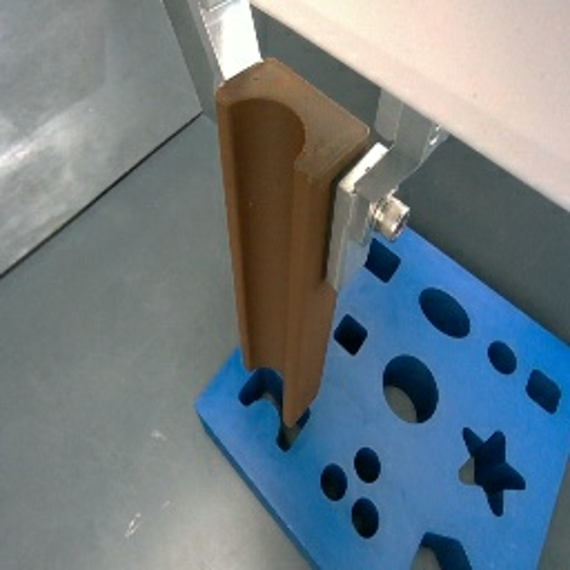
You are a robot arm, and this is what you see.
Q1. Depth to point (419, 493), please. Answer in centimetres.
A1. 24.0 cm.

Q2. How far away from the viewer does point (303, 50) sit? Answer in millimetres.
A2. 359 mm.

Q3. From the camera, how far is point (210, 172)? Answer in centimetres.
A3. 45.1 cm.

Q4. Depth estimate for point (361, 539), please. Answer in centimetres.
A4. 22.9 cm.

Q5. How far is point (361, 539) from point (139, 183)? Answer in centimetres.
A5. 39.0 cm.

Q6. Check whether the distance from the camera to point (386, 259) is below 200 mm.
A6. No.

